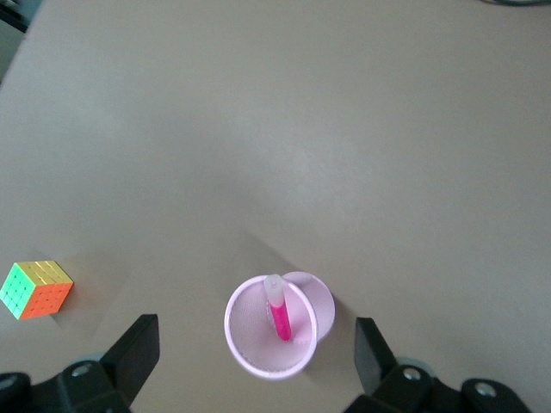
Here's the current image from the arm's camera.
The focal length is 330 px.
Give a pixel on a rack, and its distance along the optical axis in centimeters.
not in the image

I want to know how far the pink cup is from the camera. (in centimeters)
36.8 centimetres

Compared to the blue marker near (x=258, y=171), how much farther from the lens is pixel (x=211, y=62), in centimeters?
no blue marker visible

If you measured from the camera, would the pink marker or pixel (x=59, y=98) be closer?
the pink marker

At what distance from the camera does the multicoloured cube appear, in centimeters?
47.3 centimetres

